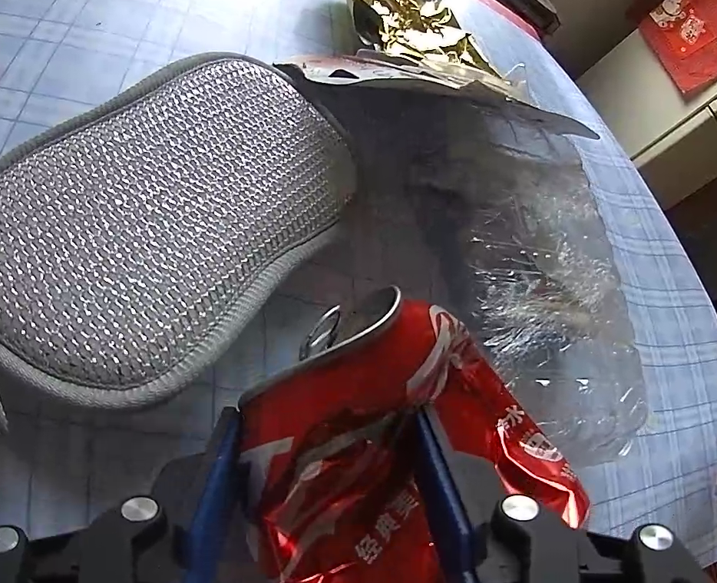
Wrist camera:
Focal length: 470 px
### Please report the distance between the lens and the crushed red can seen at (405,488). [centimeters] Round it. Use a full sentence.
Looking through the camera, the crushed red can seen at (405,488) is about 10 centimeters away.

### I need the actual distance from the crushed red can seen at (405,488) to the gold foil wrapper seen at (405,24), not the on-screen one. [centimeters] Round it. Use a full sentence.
The distance of the crushed red can seen at (405,488) from the gold foil wrapper seen at (405,24) is about 28 centimeters.

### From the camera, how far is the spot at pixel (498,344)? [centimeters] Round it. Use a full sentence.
The distance from the camera to the spot at pixel (498,344) is 16 centimeters.

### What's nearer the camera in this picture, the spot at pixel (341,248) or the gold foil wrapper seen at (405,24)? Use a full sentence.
Between the spot at pixel (341,248) and the gold foil wrapper seen at (405,24), the one that comes first in depth is the spot at pixel (341,248).

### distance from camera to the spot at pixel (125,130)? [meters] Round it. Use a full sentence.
Seen from the camera, the spot at pixel (125,130) lies at a depth of 0.13 meters.

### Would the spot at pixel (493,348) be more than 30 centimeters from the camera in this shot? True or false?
False

